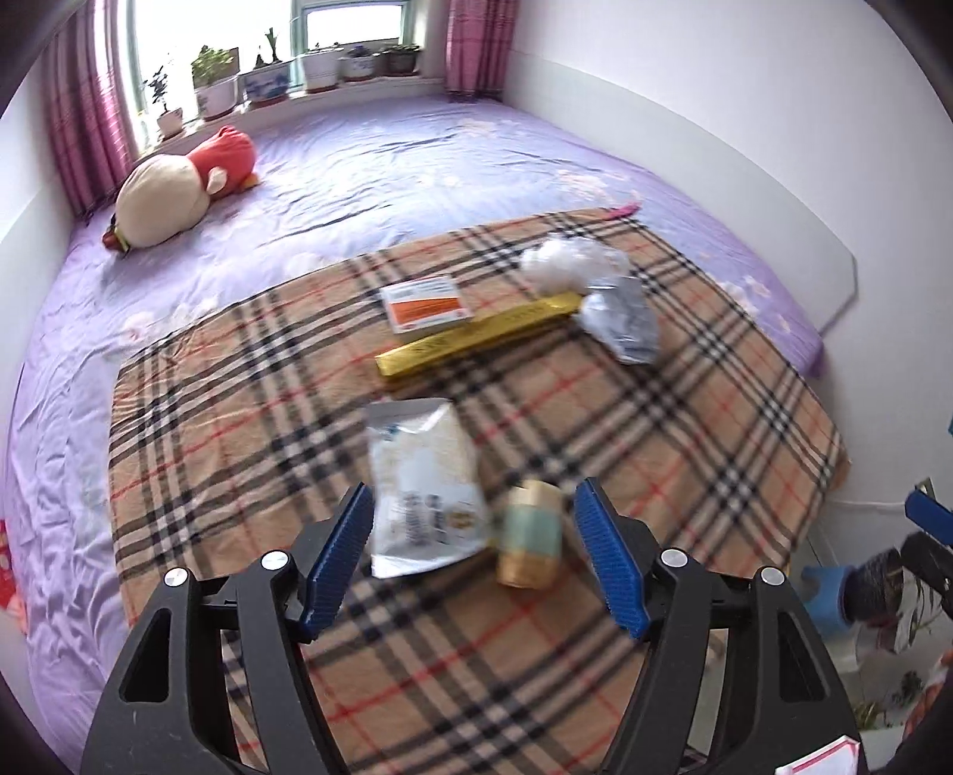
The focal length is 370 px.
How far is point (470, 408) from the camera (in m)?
0.212
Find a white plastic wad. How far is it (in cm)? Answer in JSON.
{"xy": [572, 263], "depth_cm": 25.0}
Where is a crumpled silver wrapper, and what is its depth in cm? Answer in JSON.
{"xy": [623, 322], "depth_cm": 22.1}
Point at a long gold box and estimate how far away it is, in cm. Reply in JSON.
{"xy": [477, 343], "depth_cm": 22.7}
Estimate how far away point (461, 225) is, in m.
0.761
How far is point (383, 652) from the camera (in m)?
0.134
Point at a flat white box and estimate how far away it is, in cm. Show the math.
Location: (426, 304)
Opposite edges: (387, 317), (459, 293)
Size in pixels = sqrt((459 - 387)**2 + (317 - 293)**2) = 76 px
Real size ~ 5.2 cm
Depth = focal length * real size / size in pixels = 370 * 5.2 / 76 = 25.3 cm
